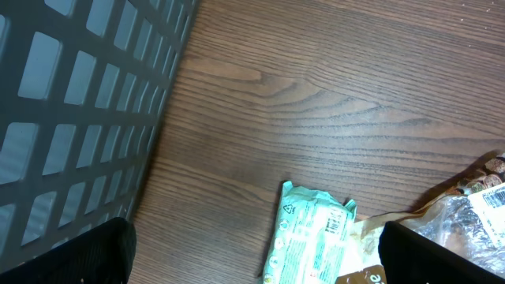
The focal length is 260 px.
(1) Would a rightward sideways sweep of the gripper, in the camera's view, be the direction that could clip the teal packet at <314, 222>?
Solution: yes
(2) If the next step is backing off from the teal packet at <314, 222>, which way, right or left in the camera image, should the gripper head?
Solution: left
